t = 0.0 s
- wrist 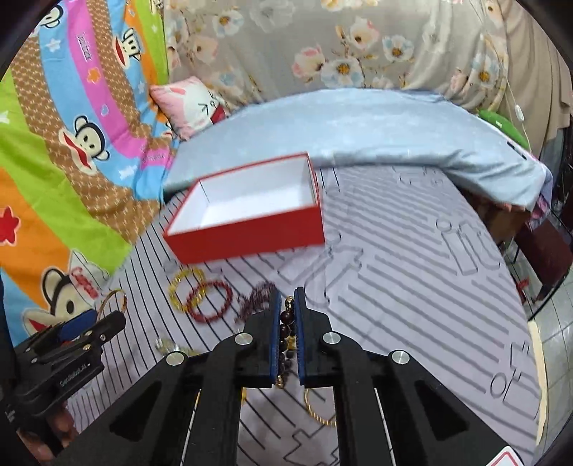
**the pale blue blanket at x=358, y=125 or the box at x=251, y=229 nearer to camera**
the box

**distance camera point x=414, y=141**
44.0 centimeters

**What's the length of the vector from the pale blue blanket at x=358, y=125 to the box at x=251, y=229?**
49.3 centimeters

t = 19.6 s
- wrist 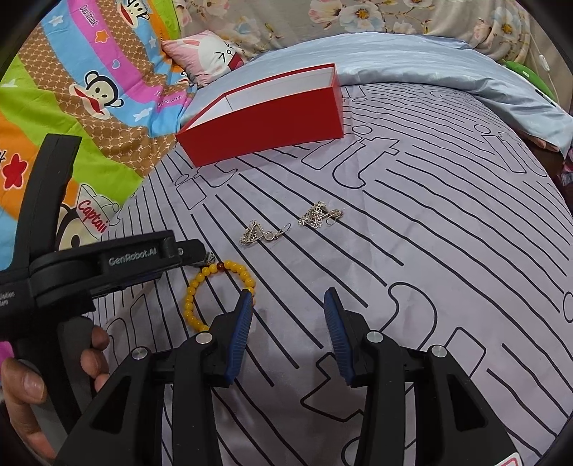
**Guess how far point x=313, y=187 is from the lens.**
20.1 centimeters

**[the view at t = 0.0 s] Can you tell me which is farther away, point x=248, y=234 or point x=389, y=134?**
point x=389, y=134

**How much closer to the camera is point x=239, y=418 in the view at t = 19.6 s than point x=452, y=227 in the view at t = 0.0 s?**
16.3 centimeters

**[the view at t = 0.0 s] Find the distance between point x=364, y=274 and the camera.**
25.2 centimeters

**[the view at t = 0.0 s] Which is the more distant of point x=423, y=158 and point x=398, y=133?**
point x=398, y=133

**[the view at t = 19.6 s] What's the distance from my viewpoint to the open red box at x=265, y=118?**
23.1 centimeters

